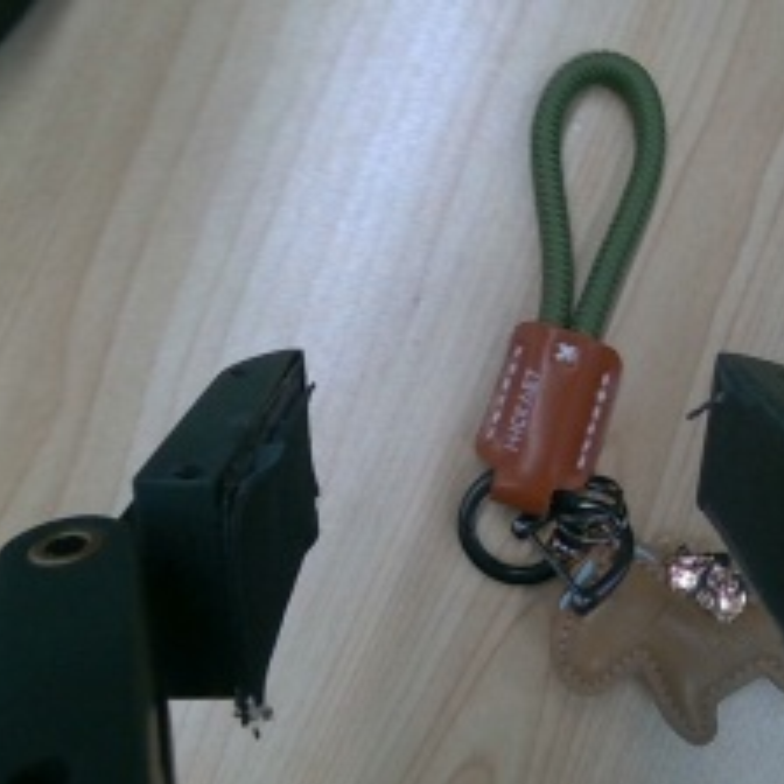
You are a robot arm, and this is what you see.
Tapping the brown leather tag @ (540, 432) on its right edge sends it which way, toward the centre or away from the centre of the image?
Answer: Toward the centre.
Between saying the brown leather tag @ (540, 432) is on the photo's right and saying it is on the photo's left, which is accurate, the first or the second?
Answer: The first.
